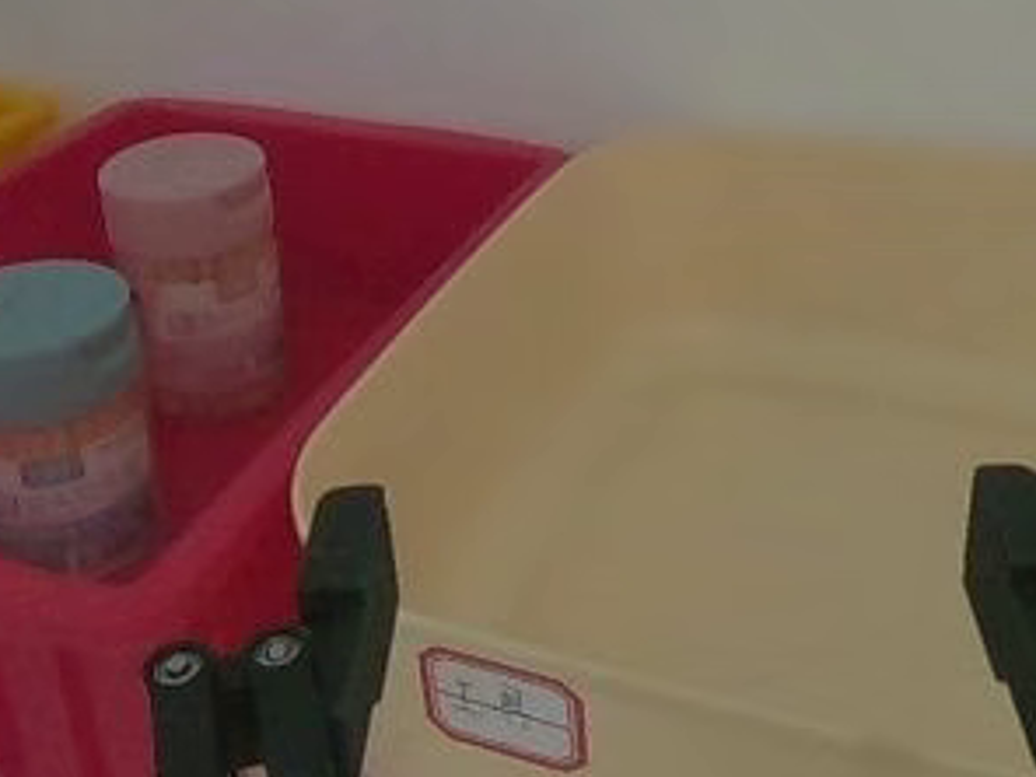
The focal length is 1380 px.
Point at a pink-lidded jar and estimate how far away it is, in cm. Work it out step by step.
Location: (187, 197)
Opposite edges: (174, 134), (225, 413)
Size in the image = √((225 − 174)² + (413 − 134)²) = 284 px
True size ≈ 8.8 cm
Distance = focal length × true size ÷ size in the image = 1380 × 8.8 ÷ 284 = 42.8 cm
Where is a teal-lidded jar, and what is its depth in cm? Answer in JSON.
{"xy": [33, 348], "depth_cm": 31.9}
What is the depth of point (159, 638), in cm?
26.3
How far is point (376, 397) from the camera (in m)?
0.321
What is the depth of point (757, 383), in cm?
45.7
